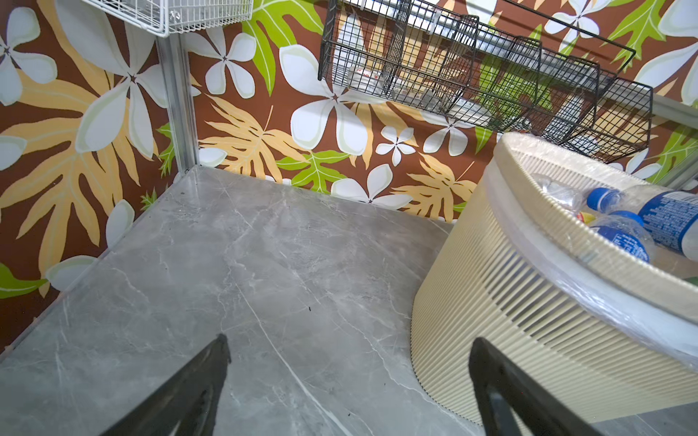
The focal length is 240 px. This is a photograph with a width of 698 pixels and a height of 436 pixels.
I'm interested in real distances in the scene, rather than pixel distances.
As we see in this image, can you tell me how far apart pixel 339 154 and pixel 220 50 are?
310mm

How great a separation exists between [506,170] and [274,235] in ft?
1.321

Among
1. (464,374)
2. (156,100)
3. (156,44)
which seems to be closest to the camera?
(464,374)

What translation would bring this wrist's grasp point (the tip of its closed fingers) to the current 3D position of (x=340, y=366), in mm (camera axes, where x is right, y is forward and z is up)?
(-10, 254, -150)

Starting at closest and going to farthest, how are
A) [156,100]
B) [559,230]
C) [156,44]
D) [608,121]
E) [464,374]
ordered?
[559,230] → [464,374] → [156,44] → [156,100] → [608,121]

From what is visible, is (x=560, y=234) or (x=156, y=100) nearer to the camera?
(x=560, y=234)

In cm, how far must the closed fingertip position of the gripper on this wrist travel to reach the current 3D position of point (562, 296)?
19.0

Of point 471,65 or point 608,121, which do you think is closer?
point 471,65

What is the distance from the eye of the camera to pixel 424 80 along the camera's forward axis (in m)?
0.496

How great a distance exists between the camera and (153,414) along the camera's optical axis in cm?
6.1

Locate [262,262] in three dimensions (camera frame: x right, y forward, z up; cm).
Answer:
(-15.3, 44.0, -8.0)

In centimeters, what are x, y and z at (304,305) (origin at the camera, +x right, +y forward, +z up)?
(-7.0, 40.1, -13.9)

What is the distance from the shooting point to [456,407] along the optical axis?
0.330 m

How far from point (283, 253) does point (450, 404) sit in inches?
13.51

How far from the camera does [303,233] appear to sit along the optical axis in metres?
0.518

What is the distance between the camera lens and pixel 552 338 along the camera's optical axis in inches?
8.13

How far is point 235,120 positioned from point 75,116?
0.272 metres

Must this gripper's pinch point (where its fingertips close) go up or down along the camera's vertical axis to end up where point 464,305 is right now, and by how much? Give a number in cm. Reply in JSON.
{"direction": "down", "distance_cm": 4.4}

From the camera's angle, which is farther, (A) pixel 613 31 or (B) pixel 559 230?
(A) pixel 613 31

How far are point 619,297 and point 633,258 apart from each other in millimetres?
30

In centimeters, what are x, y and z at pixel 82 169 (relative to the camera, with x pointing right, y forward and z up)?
(-38.3, 35.3, 6.2)

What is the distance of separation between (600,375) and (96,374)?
1.662 feet

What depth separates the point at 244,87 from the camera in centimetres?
52.5

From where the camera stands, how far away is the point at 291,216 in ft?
1.803

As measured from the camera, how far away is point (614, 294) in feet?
0.538

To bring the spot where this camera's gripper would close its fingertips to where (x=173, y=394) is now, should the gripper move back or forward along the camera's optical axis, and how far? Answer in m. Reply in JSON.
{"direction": "back", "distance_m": 0.027}

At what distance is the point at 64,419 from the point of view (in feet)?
0.806
